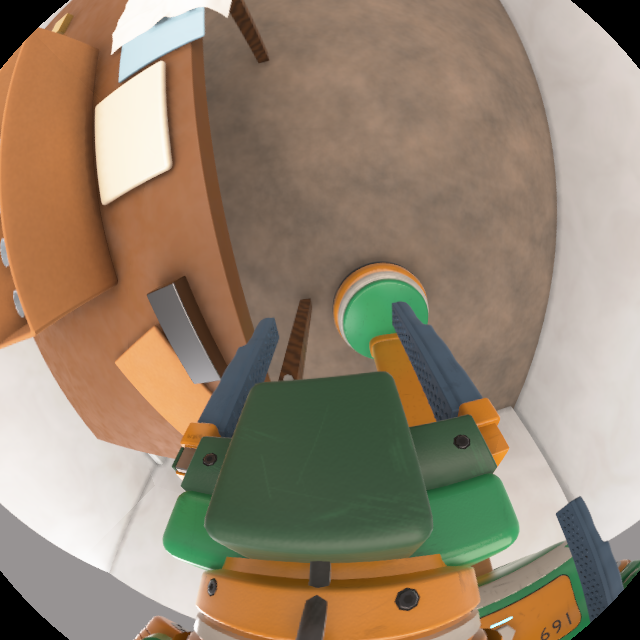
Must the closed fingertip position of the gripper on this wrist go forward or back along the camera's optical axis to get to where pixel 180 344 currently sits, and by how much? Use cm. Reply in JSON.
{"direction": "forward", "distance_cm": 10.7}

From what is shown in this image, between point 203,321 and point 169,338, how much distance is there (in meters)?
0.052

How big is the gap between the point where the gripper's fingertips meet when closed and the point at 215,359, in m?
0.200

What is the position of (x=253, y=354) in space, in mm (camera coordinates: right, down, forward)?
(-35, 18, 126)

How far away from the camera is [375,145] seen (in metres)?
0.804

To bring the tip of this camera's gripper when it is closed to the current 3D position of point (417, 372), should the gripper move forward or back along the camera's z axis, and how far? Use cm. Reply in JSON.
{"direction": "back", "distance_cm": 5.5}

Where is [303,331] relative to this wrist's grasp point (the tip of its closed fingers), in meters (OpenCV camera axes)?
(-0.065, 0.038, 0.657)

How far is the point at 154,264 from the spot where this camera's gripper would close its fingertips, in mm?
251

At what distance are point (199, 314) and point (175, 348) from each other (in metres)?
0.057

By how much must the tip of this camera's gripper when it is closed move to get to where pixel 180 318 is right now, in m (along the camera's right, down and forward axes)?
(-0.175, -0.002, 0.090)

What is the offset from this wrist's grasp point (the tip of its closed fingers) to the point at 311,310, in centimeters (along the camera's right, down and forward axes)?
(-4.7, -4.2, 91.2)

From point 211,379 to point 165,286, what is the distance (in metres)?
0.135

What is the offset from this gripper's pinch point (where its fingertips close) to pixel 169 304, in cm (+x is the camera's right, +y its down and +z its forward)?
(-18.7, -1.9, 8.3)

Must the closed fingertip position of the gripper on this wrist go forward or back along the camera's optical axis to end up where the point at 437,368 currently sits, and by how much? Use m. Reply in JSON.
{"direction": "back", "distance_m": 0.076}

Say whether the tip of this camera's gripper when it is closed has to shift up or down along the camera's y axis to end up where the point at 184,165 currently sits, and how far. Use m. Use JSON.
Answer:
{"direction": "up", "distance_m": 0.174}

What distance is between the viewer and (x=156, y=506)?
1.087 meters

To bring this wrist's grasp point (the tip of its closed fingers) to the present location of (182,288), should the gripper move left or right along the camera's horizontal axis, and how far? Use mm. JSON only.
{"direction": "left", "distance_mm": 171}

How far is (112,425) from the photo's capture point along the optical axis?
0.441 m

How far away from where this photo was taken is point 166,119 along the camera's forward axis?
17.3 cm

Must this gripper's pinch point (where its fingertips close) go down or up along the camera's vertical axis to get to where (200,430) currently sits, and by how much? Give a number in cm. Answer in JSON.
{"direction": "down", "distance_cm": 4.0}
